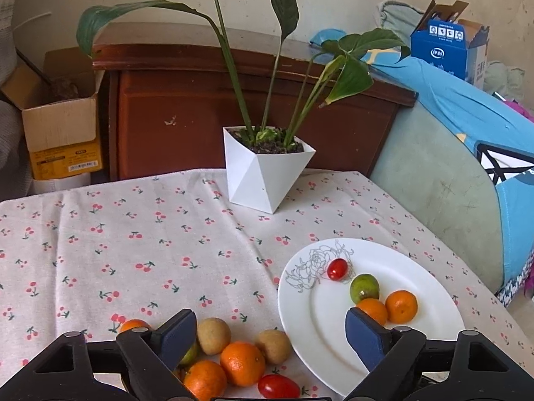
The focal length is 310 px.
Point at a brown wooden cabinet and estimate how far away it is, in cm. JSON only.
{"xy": [188, 119], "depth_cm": 34.8}
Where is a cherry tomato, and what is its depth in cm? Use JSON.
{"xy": [338, 269], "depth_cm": 30.1}
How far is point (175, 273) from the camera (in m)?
0.274
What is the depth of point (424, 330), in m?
0.278
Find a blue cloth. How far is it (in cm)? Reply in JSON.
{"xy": [479, 127], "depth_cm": 37.0}
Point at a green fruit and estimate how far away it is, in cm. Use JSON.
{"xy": [363, 288], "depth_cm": 27.5}
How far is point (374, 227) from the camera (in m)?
0.412
